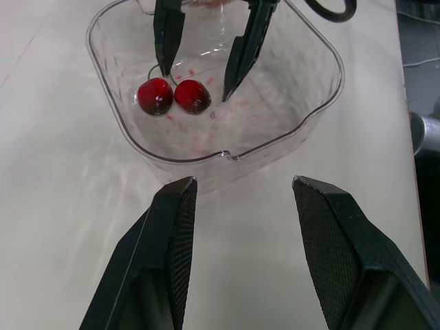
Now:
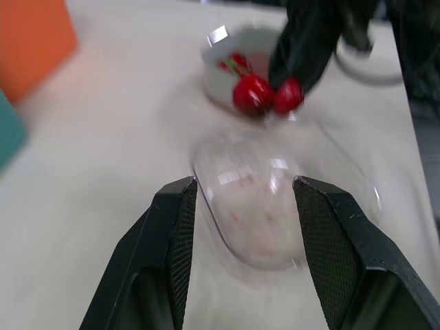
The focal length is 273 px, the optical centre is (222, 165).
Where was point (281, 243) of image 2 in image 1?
[232, 152]
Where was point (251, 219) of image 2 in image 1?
[197, 128]
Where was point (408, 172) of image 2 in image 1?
[384, 63]
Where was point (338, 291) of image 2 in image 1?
on the gripper
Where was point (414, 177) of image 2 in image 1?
[391, 67]
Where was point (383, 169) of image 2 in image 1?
[355, 61]
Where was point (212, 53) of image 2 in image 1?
out of view
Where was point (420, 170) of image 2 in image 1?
[398, 59]
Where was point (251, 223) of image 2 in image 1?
[197, 132]
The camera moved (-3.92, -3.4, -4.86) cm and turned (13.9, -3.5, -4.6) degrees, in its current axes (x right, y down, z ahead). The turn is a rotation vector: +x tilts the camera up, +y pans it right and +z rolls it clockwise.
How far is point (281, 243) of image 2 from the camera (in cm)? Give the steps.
Match in image 1: (232, 152)
Lens distortion: small
Corrected for the turn = (232, 152) rotated by (-13.9, 3.5, 4.6) degrees = (247, 221)
Shift in x = 247 - 281 = -34 px
Pixels from centre = 247 - 222 = 25 px
Depth = (focal length * move right - pixels from centre * move ahead) / shift = (273 * (-3.92) - 25 * (-4.86)) / (-34) = (-1070.16 - (-121.5)) / (-34) = -948.66 / (-34) = 27.9 cm
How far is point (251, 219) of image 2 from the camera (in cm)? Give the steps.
Match in image 1: (197, 128)
Lens distortion: small
Corrected for the turn = (197, 128) rotated by (-13.9, 3.5, 4.6) degrees = (214, 193)
Shift in x = 214 - 251 = -37 px
Pixels from centre = 214 - 222 = -8 px
Depth = (focal length * move right - pixels from centre * move ahead) / shift = (273 * (-3.92) - (-8) * (-4.86)) / (-37) = (-1070.16 - 38.88) / (-37) = -1109.04 / (-37) = 30.0 cm
